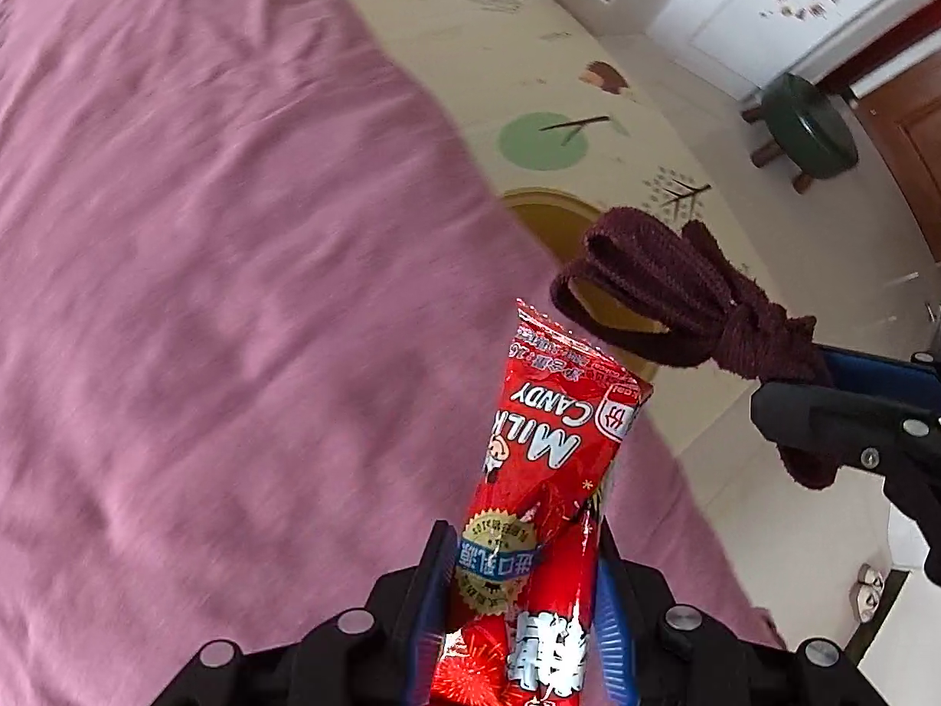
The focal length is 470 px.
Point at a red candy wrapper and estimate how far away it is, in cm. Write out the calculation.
Location: (510, 670)
Opposite edges: (468, 513), (597, 544)
Apparent size = sqrt((597 - 468)**2 + (544 - 513)**2) = 133 px
Physical size ~ 2.9 cm
Depth = focal length * physical size / apparent size = 470 * 2.9 / 133 = 10.2 cm
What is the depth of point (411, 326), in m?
0.217
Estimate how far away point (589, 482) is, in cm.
10.0
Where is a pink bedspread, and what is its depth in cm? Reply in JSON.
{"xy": [212, 272], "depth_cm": 18.5}
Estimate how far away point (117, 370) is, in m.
0.164
